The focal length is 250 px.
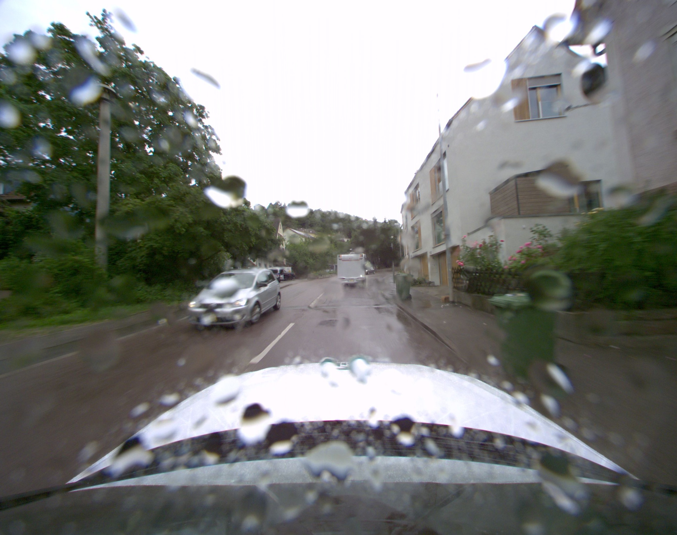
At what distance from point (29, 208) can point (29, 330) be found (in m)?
22.2

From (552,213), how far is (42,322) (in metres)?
18.4

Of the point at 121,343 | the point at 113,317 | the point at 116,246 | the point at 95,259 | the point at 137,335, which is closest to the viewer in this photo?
the point at 121,343

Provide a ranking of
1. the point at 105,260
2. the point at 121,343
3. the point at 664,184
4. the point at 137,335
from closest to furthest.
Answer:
the point at 664,184, the point at 121,343, the point at 137,335, the point at 105,260

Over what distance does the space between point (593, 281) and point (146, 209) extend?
49.7 ft

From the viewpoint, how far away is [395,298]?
438 inches

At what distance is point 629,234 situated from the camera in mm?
4429

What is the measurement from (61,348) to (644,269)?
10683 millimetres

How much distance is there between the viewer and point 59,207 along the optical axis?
13.5 m

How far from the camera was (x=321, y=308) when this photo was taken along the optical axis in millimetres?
9489

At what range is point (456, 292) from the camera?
8347 millimetres

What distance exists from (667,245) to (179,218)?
1369 cm

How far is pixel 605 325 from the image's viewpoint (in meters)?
4.32

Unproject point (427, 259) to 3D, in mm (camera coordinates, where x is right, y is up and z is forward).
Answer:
(6516, 515, 19652)

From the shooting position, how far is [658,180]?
4647 millimetres

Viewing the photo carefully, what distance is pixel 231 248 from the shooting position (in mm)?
13966

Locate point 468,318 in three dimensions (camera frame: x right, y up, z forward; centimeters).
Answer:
(319, -131, 646)

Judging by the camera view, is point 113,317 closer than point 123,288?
Yes

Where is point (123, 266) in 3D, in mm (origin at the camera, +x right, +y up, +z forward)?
(-10090, -10, 11654)

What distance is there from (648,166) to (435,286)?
11470 millimetres

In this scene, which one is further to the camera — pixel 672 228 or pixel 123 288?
pixel 123 288

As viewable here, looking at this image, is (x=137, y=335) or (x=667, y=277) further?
(x=137, y=335)

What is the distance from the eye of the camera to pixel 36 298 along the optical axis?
27.9 feet
